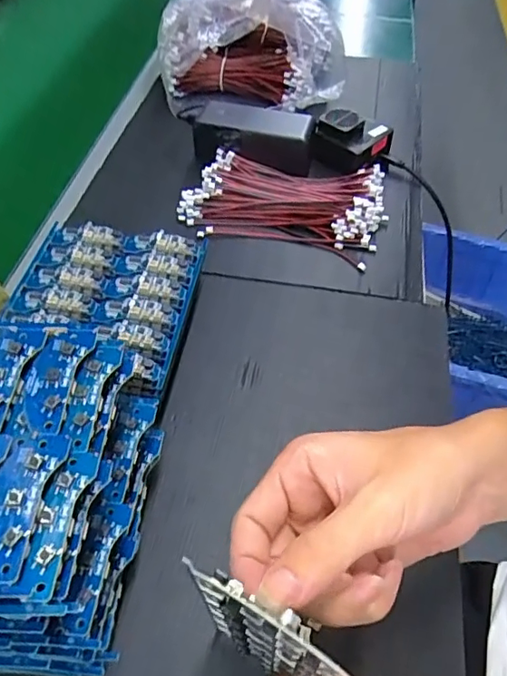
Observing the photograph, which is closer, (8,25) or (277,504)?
(277,504)

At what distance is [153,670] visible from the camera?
11.56 inches

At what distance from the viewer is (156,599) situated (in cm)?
31.7

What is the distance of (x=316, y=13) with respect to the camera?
67.1 centimetres

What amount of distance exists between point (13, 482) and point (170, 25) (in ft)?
2.120

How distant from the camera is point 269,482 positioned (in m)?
0.234

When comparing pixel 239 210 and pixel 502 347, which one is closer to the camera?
pixel 239 210

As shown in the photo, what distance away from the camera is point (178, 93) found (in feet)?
2.198

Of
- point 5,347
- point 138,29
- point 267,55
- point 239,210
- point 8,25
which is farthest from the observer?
point 138,29

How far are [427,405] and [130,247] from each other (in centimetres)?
28.4

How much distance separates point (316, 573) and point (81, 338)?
0.170 m

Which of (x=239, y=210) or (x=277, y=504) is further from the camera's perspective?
(x=239, y=210)

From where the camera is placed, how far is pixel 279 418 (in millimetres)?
404

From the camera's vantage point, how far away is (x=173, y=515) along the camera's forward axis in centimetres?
35.0

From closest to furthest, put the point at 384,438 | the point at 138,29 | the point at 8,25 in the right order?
the point at 384,438 < the point at 8,25 < the point at 138,29

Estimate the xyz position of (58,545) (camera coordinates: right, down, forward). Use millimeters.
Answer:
(-81, 86, 219)

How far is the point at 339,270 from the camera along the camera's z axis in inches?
19.67

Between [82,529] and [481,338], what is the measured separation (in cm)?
121.9

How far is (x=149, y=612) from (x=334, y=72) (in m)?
0.684

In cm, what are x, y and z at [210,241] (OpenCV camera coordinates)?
(-4.2, -9.5, 52.1)

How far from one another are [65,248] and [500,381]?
0.828m

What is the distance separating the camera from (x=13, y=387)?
26.0 cm

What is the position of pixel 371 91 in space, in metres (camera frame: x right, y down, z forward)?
(0.170, -0.355, 0.749)
